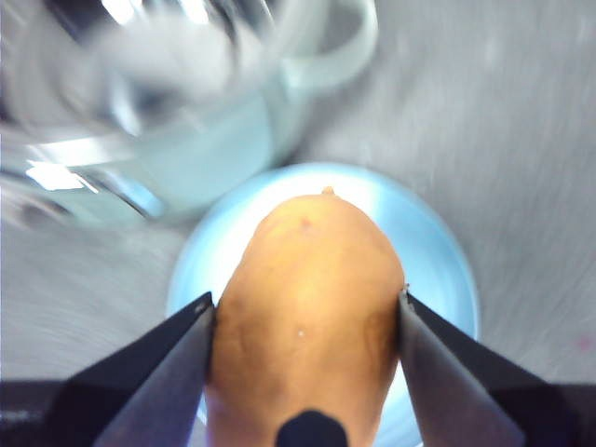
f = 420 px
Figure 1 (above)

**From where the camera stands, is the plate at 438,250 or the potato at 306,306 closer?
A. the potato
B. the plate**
A. the potato

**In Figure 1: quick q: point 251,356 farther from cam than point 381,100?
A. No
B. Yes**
A. No

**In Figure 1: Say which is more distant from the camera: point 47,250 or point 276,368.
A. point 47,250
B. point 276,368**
A. point 47,250

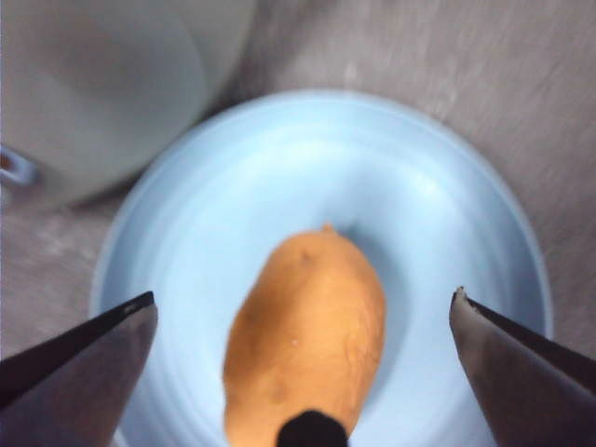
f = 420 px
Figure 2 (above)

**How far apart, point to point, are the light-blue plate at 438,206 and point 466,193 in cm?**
1.4 cm

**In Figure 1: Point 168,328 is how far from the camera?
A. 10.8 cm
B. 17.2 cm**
A. 10.8 cm

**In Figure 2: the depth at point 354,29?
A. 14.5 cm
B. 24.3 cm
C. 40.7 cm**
B. 24.3 cm

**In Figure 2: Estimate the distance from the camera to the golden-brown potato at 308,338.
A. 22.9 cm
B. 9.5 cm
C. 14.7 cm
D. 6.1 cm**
C. 14.7 cm

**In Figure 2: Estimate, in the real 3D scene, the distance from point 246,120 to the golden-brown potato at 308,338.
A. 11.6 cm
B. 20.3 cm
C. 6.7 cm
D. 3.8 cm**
A. 11.6 cm

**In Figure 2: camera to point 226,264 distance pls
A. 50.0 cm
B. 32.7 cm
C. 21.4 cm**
C. 21.4 cm

